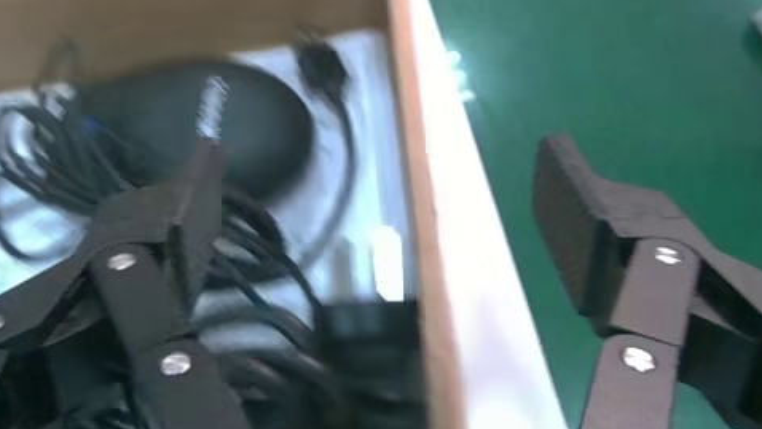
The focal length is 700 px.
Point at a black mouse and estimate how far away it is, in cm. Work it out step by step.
Pixel: (141, 104)
Edges: (84, 109), (313, 139)
Size in the image = √((313 - 84)² + (139 - 109)²) = 231 px
Physical size ≈ 8.5 cm
Depth = focal length · physical size / size in the image = 700 · 8.5 / 231 = 25.8 cm
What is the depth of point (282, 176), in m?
0.25
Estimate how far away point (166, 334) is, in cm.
9.2
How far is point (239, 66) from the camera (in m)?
0.26
